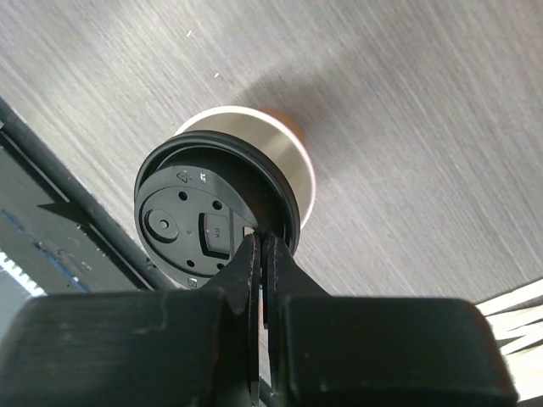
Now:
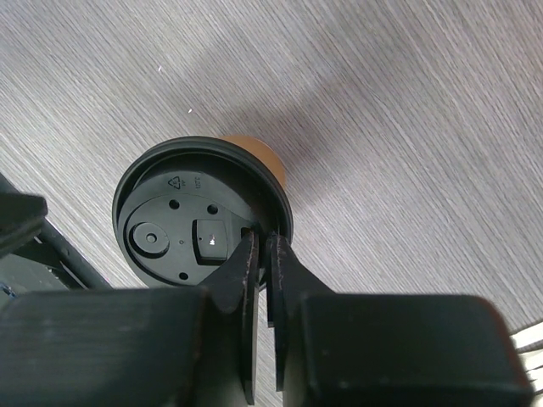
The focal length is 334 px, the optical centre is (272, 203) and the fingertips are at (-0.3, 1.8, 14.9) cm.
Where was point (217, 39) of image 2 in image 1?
[245, 5]
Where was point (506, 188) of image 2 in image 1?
[511, 155]
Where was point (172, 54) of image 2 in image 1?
[201, 20]
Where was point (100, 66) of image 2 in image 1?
[132, 30]
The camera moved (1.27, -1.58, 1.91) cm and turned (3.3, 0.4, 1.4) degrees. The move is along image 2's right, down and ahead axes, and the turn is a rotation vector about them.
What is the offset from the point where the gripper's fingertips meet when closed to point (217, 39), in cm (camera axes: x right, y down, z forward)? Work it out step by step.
In image 1: (245, 5)
Lens distortion: small
Without the rotation = (245, 5) rotated by (-3.3, -0.4, -1.4) degrees = (239, 31)
Disparity in x = 239 - 217 = 22 px
Pixels from centre = 239 - 272 = -33 px
Depth = (focal length * move right - pixels from centre * move ahead) / disparity = (334 * 1.27 - (-33) * 1.91) / 22 = (424.18 - (-63.03)) / 22 = 487.21 / 22 = 22.1 cm
Right of the camera: about -3.7 cm
Down from the camera: about -11.0 cm
From the fingertips = (right, down, depth) - fingertips = (-3.7, -11.0, 22.1) - (-0.3, 1.8, 14.9) = (-3.4, -12.8, 7.2) cm
Would the fingertips close on that exact spot? no
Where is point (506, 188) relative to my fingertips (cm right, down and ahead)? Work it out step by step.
In image 1: (511, 155)
Lens distortion: small, but the parallax is too slight for a reliable depth
Depth by eye: about 22.5 cm
Right of the camera: about 16.0 cm
Down from the camera: about -1.0 cm
From the fingertips = (right, down, depth) - fingertips = (16.0, -1.0, 22.5) - (-0.3, 1.8, 14.9) = (16.3, -2.8, 7.6) cm
Would the fingertips close on that exact spot? no
